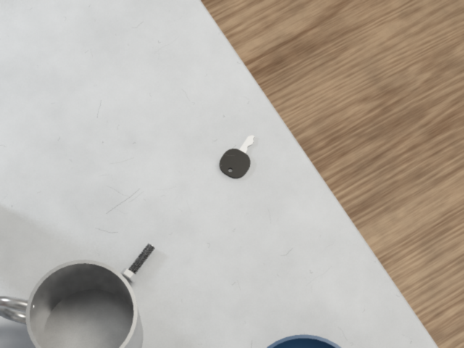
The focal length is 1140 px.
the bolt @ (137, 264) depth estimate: 3.2 feet.
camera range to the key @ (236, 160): 3.3 feet.
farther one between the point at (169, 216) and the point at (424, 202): The point at (424, 202).
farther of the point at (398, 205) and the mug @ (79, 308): The point at (398, 205).
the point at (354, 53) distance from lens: 5.9 feet.
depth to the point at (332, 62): 5.8 feet.
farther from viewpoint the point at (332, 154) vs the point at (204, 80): The point at (332, 154).
